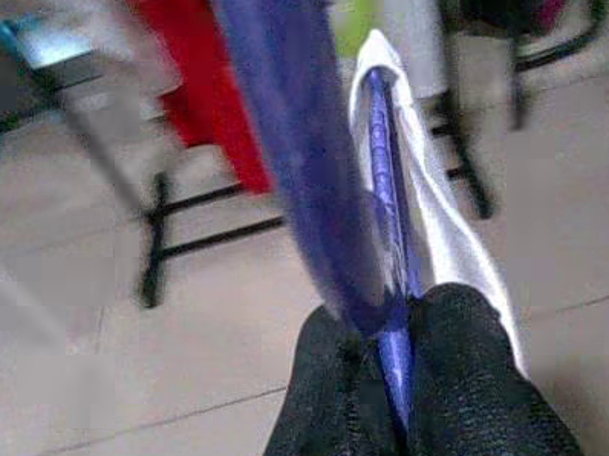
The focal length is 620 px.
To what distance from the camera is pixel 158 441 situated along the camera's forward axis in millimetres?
952

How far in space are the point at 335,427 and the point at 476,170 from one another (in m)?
1.101

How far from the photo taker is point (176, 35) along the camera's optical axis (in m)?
0.889

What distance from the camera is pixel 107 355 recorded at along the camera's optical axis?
1.103 m

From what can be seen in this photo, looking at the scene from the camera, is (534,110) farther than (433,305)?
Yes

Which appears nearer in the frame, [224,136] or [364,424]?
[364,424]

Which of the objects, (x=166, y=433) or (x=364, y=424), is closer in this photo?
(x=364, y=424)

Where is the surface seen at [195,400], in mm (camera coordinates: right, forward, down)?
(-173, 983, 274)

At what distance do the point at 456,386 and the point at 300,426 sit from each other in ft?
0.056

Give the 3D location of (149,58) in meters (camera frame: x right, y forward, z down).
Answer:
(-0.215, 0.908, -0.235)

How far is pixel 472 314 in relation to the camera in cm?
7.7

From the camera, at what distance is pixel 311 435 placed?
62mm

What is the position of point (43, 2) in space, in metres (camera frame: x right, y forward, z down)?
(-0.329, 0.840, -0.285)

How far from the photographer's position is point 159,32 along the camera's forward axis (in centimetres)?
89.6

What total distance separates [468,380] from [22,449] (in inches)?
44.25

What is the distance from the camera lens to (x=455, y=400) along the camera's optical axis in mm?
63

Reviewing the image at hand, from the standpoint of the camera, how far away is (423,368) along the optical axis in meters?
0.070

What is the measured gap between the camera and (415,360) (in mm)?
73

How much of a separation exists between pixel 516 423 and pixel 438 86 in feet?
3.044
